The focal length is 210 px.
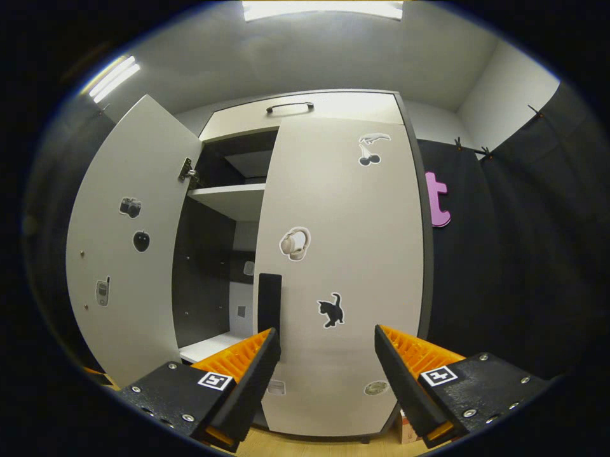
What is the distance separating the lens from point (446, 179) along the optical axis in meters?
0.748

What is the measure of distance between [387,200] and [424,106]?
196.9 centimetres

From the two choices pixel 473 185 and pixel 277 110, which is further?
pixel 473 185

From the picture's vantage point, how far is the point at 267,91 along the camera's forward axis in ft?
5.138

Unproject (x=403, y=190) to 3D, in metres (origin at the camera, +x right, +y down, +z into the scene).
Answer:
(0.155, -0.071, 0.290)

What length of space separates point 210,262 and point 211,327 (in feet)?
0.772

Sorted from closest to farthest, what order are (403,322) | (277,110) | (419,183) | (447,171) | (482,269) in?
(403,322)
(419,183)
(277,110)
(482,269)
(447,171)

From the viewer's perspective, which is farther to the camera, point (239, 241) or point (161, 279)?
point (239, 241)

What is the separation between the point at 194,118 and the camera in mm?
1636

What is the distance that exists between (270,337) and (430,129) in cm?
189.1

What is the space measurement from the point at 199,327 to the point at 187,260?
225 millimetres

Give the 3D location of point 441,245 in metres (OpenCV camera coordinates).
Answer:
(0.553, 0.078, 0.685)

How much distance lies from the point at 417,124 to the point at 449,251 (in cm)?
133.7

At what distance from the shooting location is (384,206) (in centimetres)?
28.8

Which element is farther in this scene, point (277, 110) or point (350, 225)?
point (277, 110)

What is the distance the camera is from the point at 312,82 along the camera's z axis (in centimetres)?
144.4

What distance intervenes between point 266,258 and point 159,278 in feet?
0.868

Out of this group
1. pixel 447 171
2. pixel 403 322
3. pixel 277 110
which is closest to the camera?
pixel 403 322

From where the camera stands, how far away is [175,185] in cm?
37.1

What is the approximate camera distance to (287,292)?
0.274 metres

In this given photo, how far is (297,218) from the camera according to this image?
0.995ft

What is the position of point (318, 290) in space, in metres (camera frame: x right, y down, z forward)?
(0.018, 0.097, 0.269)

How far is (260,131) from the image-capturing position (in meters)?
0.409
